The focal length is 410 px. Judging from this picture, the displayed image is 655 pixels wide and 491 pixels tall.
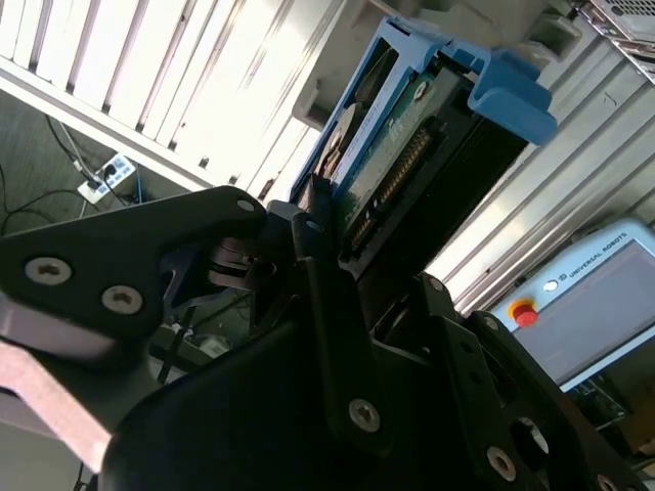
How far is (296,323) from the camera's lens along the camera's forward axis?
8.7 centimetres

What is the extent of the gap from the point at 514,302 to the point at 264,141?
387mm

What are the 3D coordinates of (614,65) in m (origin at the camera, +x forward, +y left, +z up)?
(0.420, -0.303, 0.186)

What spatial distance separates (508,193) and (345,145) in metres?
0.39

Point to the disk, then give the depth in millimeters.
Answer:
(409, 152), 112 millimeters

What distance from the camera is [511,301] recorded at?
54.6 cm

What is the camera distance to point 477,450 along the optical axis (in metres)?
0.07

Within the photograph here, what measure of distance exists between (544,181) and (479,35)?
0.909 feet

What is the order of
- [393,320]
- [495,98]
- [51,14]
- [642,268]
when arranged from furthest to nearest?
[642,268] > [51,14] > [393,320] > [495,98]

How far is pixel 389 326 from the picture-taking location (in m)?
0.12

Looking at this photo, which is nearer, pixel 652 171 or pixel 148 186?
pixel 652 171

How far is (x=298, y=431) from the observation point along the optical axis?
0.07 metres

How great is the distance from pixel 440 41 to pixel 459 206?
0.06m

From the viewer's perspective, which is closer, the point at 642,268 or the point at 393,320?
the point at 393,320

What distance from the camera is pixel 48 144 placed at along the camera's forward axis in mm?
1349

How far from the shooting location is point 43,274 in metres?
0.07

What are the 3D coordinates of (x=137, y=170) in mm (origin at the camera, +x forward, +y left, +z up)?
(1371, 638, 249)

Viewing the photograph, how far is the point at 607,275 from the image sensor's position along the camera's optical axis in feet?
1.72
